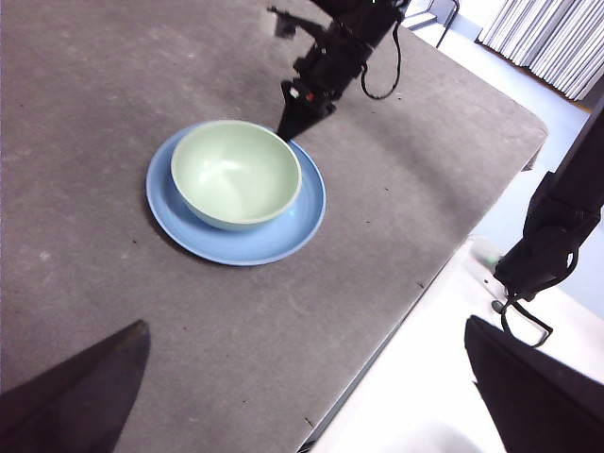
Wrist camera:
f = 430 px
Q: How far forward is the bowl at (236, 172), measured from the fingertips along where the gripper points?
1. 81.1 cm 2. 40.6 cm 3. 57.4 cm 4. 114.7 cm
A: 2. 40.6 cm
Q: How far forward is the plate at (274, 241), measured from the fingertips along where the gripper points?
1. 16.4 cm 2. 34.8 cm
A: 2. 34.8 cm
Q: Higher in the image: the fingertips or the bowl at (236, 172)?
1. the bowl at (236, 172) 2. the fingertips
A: 1. the bowl at (236, 172)
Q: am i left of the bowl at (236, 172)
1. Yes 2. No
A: 2. No
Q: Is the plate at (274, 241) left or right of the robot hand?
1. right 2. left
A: 2. left
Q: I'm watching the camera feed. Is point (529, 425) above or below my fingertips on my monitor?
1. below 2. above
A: 1. below
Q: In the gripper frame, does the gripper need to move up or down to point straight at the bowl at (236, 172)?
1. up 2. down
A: 2. down
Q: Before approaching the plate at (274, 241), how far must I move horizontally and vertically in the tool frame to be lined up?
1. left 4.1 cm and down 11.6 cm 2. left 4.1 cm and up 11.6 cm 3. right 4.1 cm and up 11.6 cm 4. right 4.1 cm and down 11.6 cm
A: 1. left 4.1 cm and down 11.6 cm
